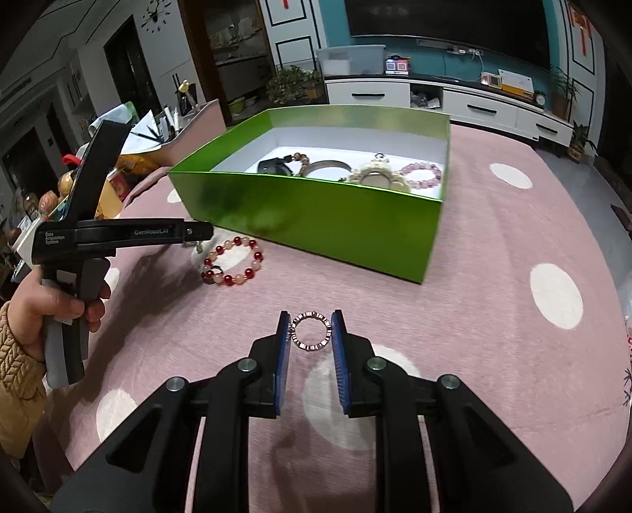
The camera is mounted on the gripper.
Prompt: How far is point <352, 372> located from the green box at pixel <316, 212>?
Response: 4.5 inches

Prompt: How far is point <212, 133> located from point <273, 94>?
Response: 61.0 inches

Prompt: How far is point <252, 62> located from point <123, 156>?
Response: 137.5 inches

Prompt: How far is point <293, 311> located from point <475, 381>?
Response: 5.3 inches

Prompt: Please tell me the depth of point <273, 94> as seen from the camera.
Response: 64.5 inches

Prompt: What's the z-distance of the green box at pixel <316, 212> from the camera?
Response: 6.6 inches

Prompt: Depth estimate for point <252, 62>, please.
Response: 103.4 inches

